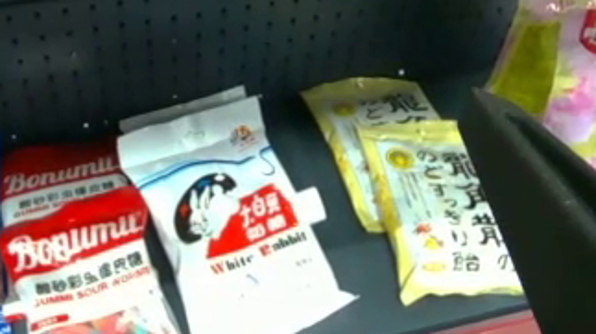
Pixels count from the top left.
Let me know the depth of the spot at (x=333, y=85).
Approximately 27 in.
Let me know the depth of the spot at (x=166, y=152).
Approximately 21 in.
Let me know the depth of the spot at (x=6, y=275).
Approximately 19 in.
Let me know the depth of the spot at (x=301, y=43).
Approximately 25 in.
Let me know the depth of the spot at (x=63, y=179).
Approximately 22 in.
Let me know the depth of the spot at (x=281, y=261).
Approximately 20 in.
